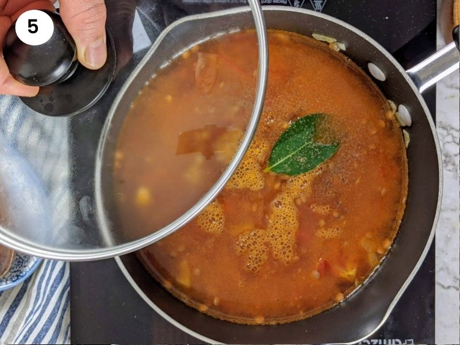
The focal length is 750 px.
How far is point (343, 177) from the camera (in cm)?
57.1
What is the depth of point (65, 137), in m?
0.471
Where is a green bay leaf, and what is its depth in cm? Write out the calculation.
Pixel: (299, 148)
Edge pixels: (265, 171), (325, 115)
Span in the image = sqrt((325 - 265)^2 + (171 - 115)^2) = 82 px
Real span: about 6.1 cm
Distance from the camera = focal length * real span / span in the image = 750 * 6.1 / 82 = 55.8 cm
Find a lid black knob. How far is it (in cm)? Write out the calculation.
Pixel: (41, 56)
Edge pixels: (7, 64), (75, 48)
Span in the image = sqrt((75 - 7)^2 + (64 - 48)^2) = 70 px
Real span: about 3.9 cm
Distance from the camera = focal length * real span / span in the image = 750 * 3.9 / 70 = 41.8 cm
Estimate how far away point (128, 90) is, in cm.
48.3
